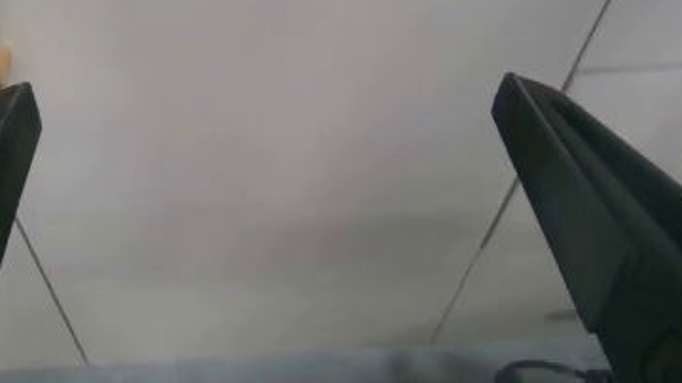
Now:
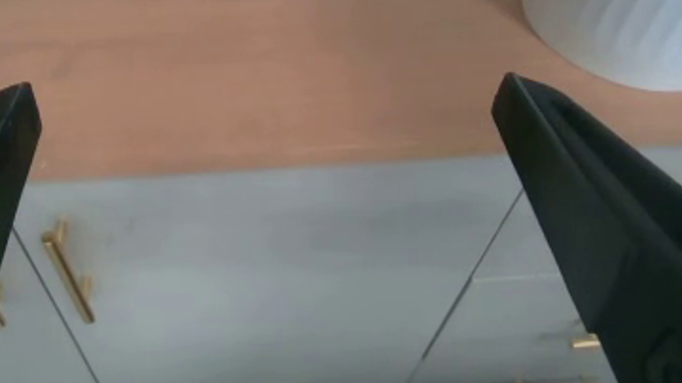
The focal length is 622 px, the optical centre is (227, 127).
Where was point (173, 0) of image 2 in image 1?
out of view
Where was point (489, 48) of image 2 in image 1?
out of view
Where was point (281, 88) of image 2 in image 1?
out of view
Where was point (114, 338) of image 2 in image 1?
[69, 201]
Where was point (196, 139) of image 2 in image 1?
out of view
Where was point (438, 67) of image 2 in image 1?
out of view
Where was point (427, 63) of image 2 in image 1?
out of view
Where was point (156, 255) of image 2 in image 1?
out of view
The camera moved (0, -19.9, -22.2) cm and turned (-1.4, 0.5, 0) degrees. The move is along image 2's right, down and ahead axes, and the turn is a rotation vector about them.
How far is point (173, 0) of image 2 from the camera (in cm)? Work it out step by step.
Match in image 1: out of view, so can't triangulate
Estimated depth ≈ 52.8 cm
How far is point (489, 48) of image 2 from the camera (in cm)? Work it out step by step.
Match in image 1: out of view, so can't triangulate
Estimated depth ≈ 49.1 cm
